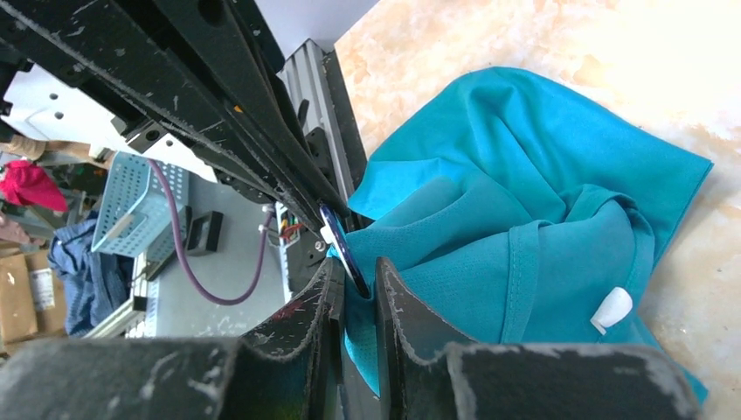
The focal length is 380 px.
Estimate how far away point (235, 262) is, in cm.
58.0
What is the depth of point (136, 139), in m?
0.163
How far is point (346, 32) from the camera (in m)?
0.597
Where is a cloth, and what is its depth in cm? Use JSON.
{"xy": [526, 197], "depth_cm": 31.7}
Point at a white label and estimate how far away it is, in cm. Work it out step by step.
Location: (42, 284)
Edges: (40, 270), (44, 310)
Apparent size = √((44 − 40)² + (310 − 270)²) = 40 px
Physical size ≈ 12.4 cm
Distance from the camera = focal length × physical size ÷ apparent size = 380 × 12.4 ÷ 40 = 117.8 cm
